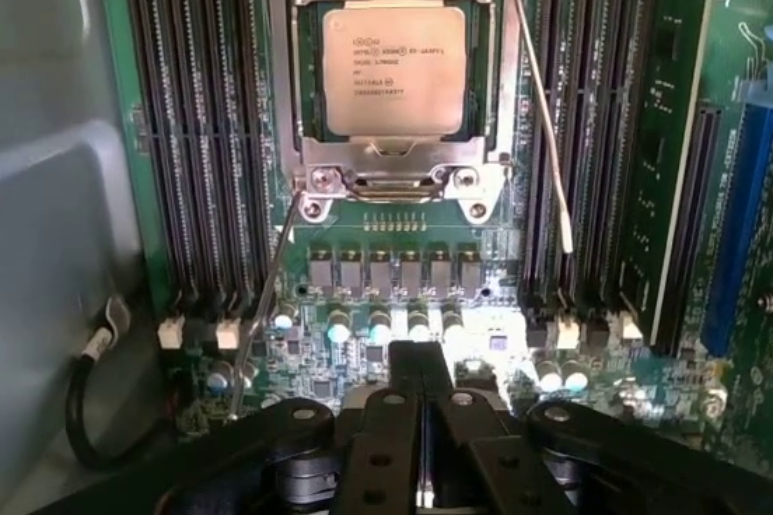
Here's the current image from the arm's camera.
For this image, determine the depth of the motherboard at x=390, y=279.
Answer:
19.1 cm
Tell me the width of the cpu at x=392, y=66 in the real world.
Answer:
4.3 cm
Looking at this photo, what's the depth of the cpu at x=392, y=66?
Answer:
16.6 cm
